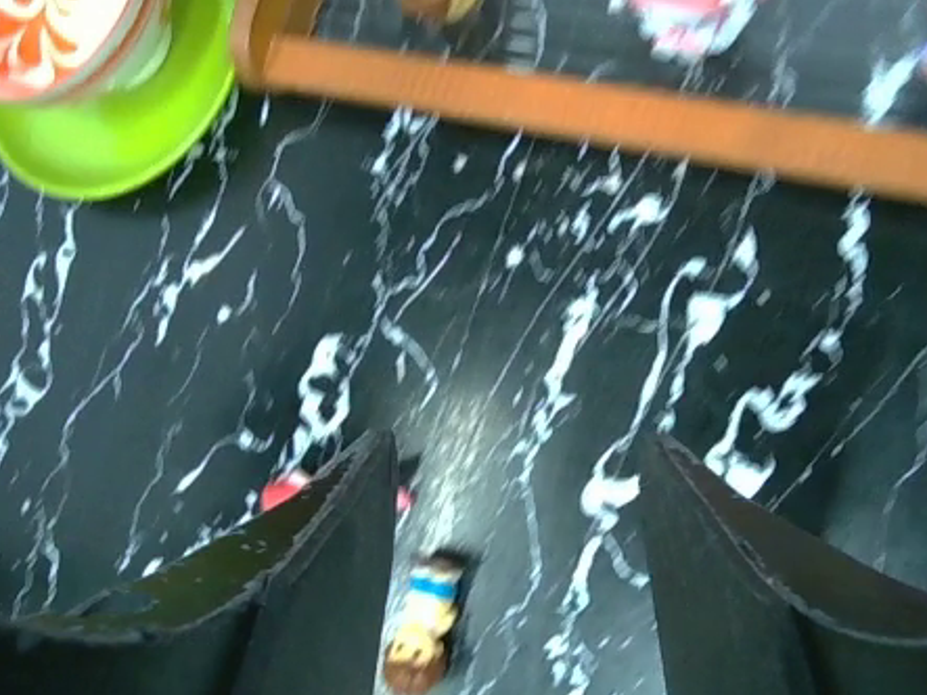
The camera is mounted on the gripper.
| lens-to-green plate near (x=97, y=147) distance | 39.3 cm |
| the green plate left-right relation to gripper | Left |
